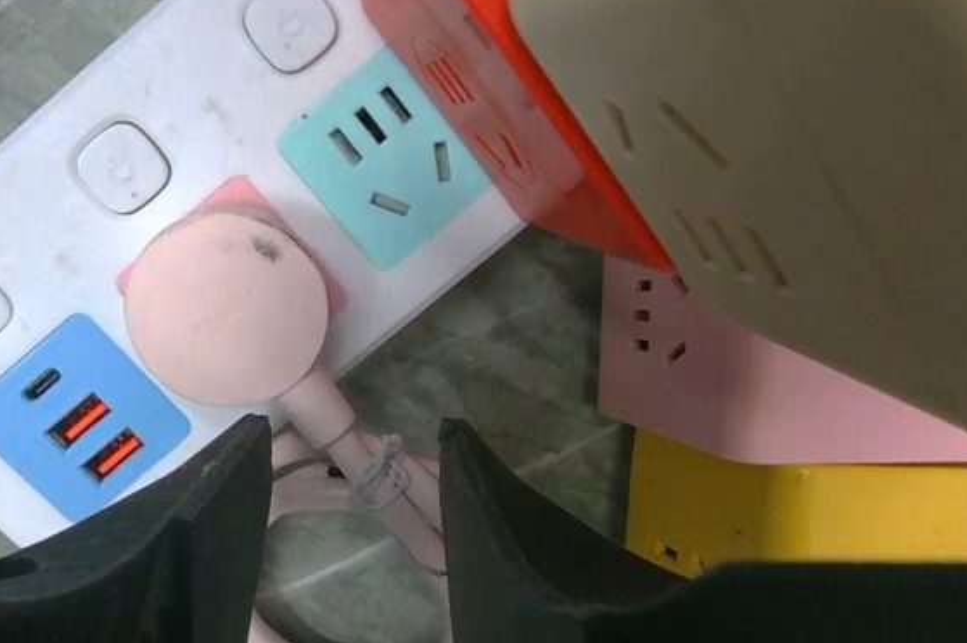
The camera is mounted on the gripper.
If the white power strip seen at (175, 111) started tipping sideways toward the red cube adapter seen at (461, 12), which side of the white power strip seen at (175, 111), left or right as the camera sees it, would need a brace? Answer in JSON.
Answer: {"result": "right"}
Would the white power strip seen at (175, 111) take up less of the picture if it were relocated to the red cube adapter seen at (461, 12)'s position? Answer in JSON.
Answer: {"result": "no"}
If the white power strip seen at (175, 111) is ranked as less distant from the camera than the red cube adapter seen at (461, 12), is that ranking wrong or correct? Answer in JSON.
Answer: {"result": "wrong"}
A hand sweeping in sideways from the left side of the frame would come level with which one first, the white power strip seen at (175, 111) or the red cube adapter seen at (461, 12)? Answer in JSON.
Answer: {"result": "the white power strip"}
